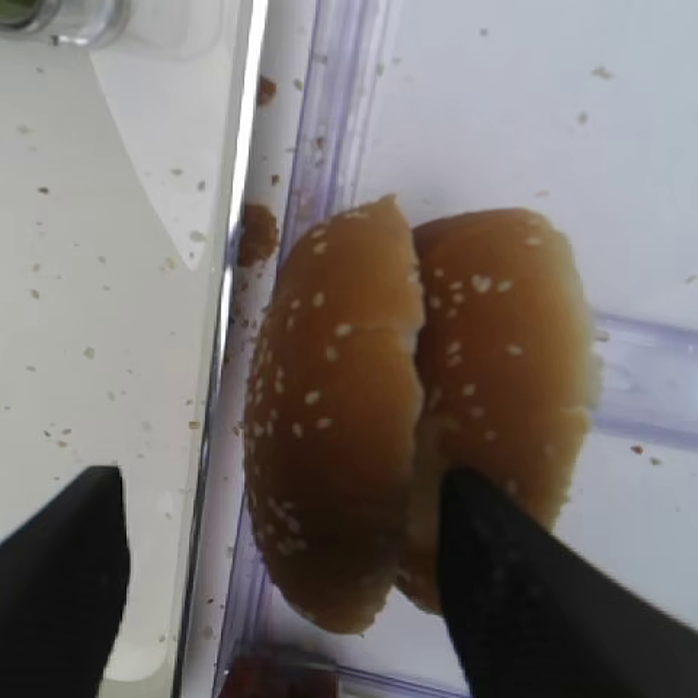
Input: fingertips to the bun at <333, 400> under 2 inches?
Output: Yes
